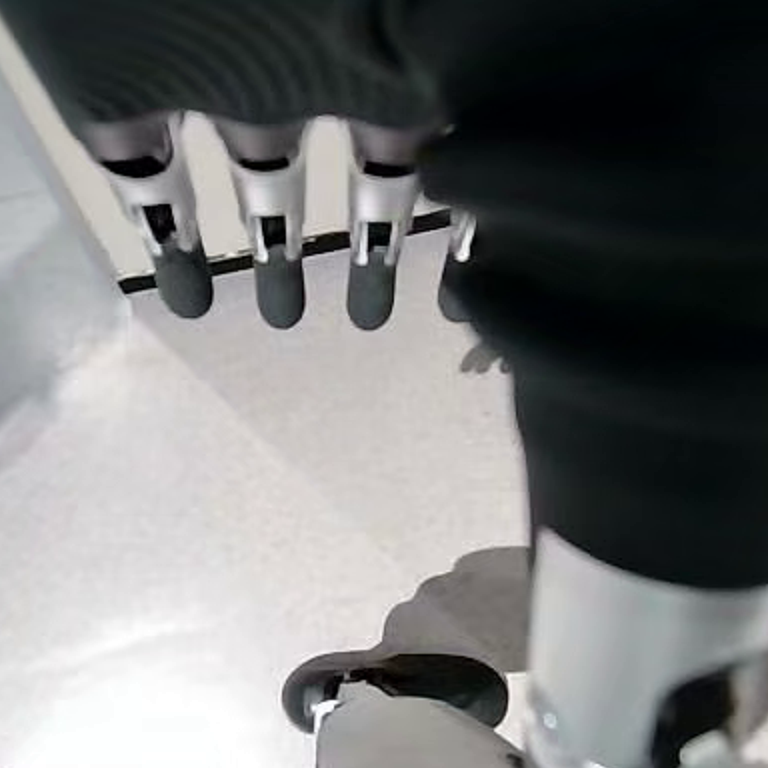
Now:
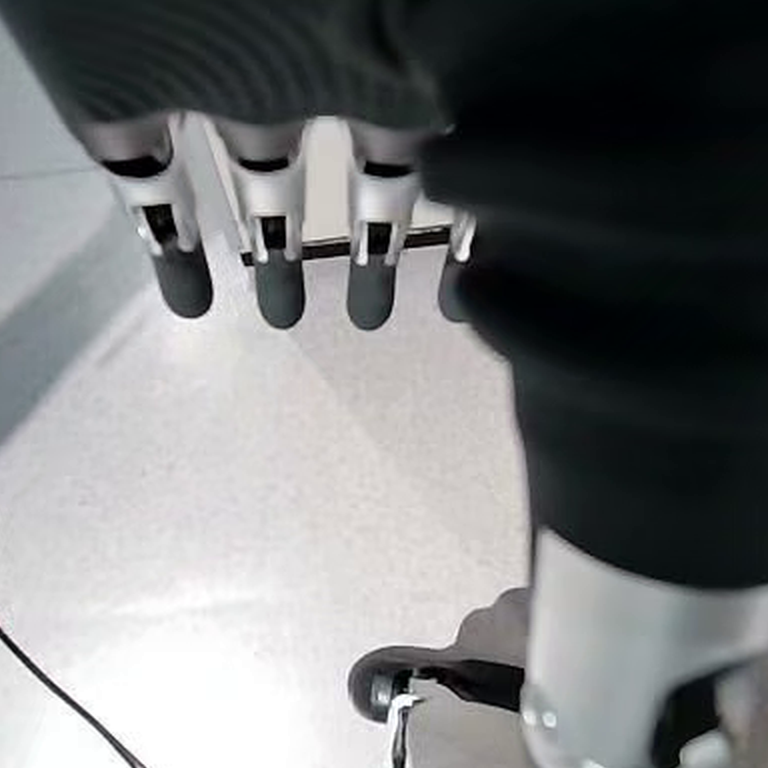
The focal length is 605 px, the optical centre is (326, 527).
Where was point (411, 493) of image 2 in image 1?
[320, 500]
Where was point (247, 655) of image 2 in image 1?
[175, 689]
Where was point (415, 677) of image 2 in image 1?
[345, 681]
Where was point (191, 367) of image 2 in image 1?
[78, 402]
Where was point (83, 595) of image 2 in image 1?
out of view
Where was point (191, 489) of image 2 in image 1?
[94, 527]
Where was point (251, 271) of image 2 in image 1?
[129, 298]
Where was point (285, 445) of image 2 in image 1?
[187, 469]
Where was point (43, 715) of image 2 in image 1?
out of view
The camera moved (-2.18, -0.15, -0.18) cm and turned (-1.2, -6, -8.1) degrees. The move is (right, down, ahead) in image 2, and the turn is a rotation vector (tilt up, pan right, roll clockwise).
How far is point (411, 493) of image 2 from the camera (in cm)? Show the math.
In image 1: (320, 500)
Lens distortion: small
With the camera's turn undone = (320, 500) rotated by (1.2, 6, 8.1) degrees = (388, 491)
Shift in x = 388 − 411 = -23 px
Pixels from centre = 388 − 326 = 62 px
Depth = (focal length × move right − pixels from centre × move ahead) ÷ shift = (605 × (-2.18) − 62 × (-0.18)) ÷ (-23) = (-1318.9 − (-11.16)) ÷ (-23) = -1307.74 ÷ (-23) = 56.9 cm
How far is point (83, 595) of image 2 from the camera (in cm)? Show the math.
In image 1: out of view, so can't triangulate
Estimated depth ≈ 58.5 cm
